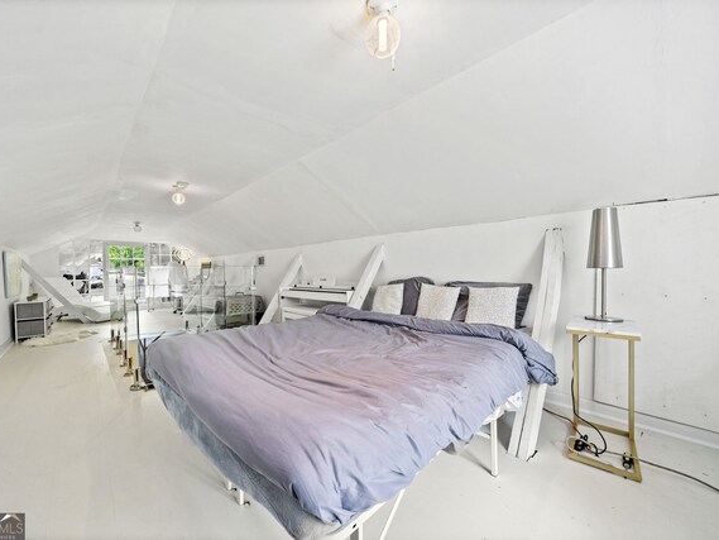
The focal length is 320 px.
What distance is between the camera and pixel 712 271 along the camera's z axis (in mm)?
2024

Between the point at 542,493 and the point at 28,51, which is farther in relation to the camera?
the point at 542,493

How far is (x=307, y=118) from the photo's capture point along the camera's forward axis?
2.28 m

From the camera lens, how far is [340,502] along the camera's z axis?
83cm

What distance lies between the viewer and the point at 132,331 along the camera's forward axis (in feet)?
12.8

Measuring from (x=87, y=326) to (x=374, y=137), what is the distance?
21.6 feet

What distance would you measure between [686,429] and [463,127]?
2398 millimetres

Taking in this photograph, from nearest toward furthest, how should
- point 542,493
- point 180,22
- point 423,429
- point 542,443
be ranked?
1. point 423,429
2. point 180,22
3. point 542,493
4. point 542,443

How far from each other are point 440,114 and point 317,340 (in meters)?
1.75

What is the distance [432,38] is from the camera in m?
1.60

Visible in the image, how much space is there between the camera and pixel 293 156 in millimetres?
2970

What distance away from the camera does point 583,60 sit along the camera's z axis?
1651 millimetres

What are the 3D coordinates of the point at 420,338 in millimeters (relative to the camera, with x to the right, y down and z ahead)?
(414, 472, 2227)

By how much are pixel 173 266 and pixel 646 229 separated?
4.88 meters

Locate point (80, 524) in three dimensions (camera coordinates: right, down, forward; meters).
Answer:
(-1.25, 1.13, 1.38)

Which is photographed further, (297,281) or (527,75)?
(297,281)

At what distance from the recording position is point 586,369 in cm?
244

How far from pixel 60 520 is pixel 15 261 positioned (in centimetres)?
543

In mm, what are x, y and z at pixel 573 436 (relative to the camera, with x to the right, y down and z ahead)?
(1350, 1059, 2078)

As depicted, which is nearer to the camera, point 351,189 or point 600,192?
point 600,192

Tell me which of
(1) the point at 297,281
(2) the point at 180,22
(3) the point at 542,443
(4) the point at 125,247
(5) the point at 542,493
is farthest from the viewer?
(4) the point at 125,247

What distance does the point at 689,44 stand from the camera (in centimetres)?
151

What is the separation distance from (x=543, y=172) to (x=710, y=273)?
3.72 feet
